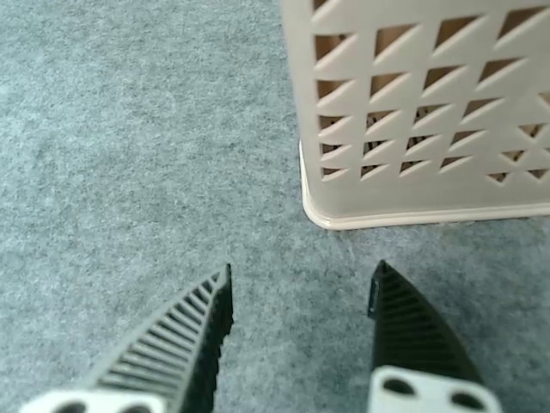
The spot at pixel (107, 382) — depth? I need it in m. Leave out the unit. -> 0.081
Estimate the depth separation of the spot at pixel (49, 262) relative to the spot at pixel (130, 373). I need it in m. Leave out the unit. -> 0.125
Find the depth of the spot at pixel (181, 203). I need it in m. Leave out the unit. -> 0.213
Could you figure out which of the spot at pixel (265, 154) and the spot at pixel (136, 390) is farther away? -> spot at pixel (265, 154)
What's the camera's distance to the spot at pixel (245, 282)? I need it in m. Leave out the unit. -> 0.186
